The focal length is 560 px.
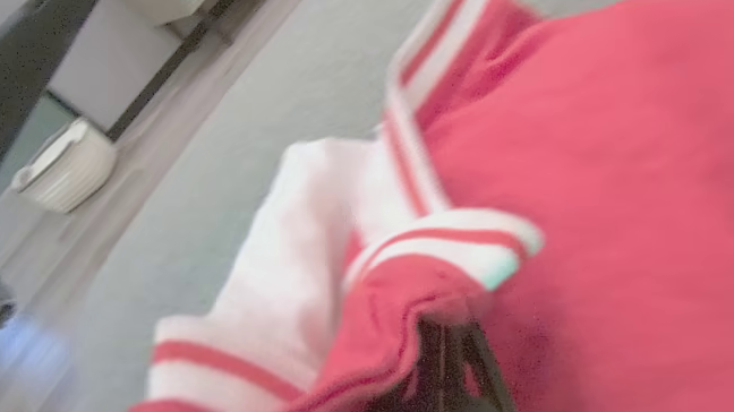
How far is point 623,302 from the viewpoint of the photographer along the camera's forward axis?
0.094 meters

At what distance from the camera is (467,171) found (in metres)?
0.143

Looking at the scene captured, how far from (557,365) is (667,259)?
0.027 metres

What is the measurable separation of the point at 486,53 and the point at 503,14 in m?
0.017

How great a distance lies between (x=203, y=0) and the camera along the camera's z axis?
1902mm

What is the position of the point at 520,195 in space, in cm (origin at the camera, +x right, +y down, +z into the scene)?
(3.5, -0.3, 12.6)

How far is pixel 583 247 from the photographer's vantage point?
0.349ft

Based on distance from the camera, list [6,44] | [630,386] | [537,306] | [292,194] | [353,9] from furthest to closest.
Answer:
[353,9] → [6,44] → [292,194] → [537,306] → [630,386]

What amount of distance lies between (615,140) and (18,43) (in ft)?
0.656

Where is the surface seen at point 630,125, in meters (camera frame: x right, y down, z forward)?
(0.056, -0.018, 0.117)

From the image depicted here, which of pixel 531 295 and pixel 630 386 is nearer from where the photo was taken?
pixel 630 386

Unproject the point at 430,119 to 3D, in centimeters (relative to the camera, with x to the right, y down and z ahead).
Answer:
(1.9, -2.5, 16.6)

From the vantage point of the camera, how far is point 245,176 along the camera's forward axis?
1.092ft

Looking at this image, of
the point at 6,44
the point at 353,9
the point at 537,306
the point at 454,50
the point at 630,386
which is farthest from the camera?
the point at 353,9

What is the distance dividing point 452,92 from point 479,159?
0.035m

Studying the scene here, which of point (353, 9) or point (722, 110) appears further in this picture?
point (353, 9)

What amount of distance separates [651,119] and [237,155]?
28.8 centimetres

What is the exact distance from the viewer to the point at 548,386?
96 millimetres

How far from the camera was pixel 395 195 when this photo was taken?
142 mm

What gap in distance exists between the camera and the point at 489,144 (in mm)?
144

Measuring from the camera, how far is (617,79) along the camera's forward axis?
0.127 m

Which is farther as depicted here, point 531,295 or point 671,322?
point 531,295

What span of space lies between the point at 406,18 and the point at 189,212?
6.89 inches
